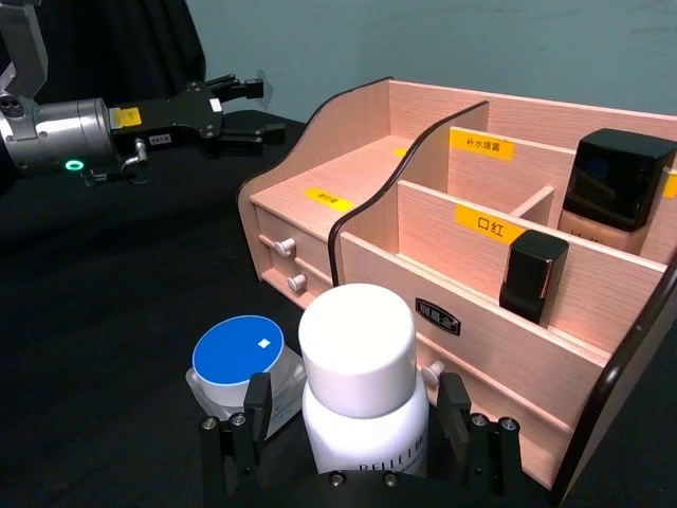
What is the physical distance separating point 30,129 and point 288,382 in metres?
0.285

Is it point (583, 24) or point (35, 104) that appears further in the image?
point (583, 24)

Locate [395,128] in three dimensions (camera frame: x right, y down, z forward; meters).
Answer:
(0.060, -0.126, 0.417)

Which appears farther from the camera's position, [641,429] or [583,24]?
[583,24]

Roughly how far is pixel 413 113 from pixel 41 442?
387 mm

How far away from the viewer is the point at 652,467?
217mm

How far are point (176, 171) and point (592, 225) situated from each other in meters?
0.567

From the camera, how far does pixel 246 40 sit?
2.599ft

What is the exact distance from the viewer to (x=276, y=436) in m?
0.255

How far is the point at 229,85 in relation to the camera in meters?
0.412

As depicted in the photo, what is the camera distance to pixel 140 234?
1.579 ft

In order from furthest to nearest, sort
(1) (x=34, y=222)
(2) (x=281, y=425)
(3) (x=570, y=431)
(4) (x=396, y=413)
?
(1) (x=34, y=222) > (2) (x=281, y=425) > (3) (x=570, y=431) > (4) (x=396, y=413)

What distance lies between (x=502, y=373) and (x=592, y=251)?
0.245ft

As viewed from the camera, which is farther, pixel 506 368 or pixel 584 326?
pixel 584 326

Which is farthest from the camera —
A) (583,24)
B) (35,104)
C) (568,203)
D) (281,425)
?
(583,24)

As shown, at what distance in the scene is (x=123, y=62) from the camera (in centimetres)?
90.1

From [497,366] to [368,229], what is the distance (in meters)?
0.122

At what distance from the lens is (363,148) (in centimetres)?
40.4

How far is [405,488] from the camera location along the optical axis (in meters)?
0.101

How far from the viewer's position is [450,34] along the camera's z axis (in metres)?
0.483

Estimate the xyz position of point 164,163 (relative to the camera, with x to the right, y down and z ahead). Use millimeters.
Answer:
(-273, -145, 663)

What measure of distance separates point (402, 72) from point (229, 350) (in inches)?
18.18

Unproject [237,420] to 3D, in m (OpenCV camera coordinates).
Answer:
(-0.032, 0.055, 0.137)
